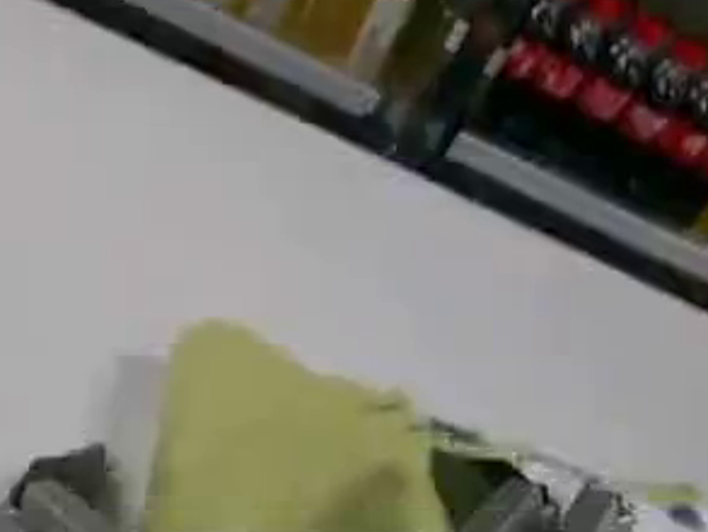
- closer one (the surface at (264, 126), the surface at (561, 395)): surface at (561, 395)
- the surface at (95, 134) depth (from camera) (centimeters): 39
- the surface at (537, 339) z distance from camera (centimeters): 47
